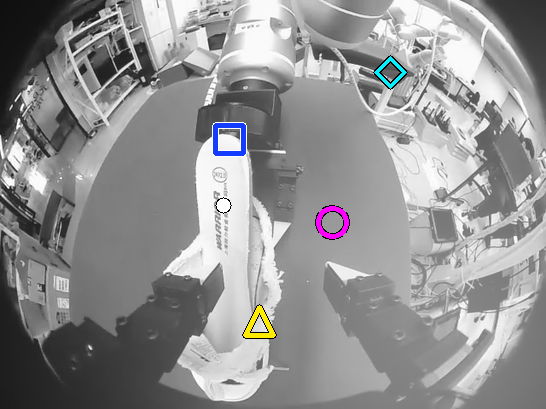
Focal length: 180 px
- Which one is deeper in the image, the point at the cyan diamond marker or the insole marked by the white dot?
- the point at the cyan diamond marker
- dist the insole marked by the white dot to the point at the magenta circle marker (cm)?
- 16.8 cm
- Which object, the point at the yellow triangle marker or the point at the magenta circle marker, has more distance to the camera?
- the point at the magenta circle marker
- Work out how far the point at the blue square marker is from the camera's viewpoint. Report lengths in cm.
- 11.2 cm
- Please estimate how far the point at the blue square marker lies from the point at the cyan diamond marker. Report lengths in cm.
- 123.2 cm
